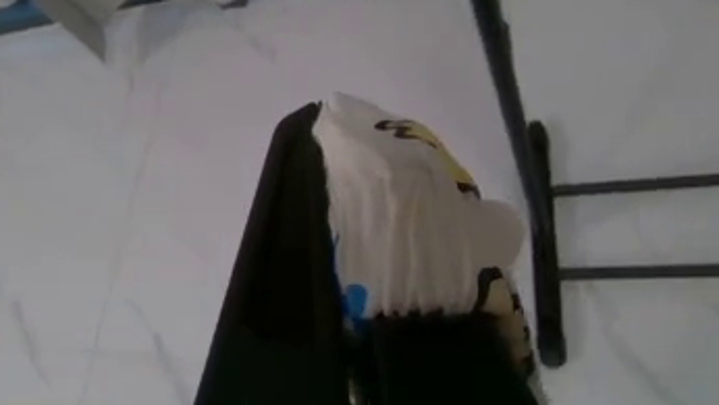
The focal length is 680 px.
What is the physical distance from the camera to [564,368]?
3.489 ft

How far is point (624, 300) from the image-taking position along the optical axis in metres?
1.079

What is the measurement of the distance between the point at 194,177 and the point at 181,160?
6.0 cm

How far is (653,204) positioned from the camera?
1.127 metres

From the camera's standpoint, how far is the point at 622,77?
1237 mm

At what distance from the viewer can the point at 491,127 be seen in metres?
1.267

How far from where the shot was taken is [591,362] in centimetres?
105.7

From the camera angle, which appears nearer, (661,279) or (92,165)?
(661,279)

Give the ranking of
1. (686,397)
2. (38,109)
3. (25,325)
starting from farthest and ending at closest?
(38,109) > (25,325) > (686,397)

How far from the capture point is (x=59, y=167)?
1558 mm

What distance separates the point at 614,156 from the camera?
118.0 cm

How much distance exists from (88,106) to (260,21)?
489 mm

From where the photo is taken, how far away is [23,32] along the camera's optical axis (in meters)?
1.825

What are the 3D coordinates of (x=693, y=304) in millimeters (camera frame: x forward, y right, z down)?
(1052, 473, 143)

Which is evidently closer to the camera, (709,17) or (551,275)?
(551,275)

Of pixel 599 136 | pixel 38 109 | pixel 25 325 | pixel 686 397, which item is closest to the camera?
pixel 686 397

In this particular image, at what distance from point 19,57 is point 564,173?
4.836ft

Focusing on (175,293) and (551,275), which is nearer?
(551,275)

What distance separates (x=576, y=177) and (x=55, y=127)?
1220 mm

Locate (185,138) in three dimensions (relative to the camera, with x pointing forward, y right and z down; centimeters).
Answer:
(147.6, -39.0, -14.3)

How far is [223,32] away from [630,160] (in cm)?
93.5

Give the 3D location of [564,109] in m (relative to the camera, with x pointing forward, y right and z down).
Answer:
(1.243, 0.357, -0.168)

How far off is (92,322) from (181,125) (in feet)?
1.541
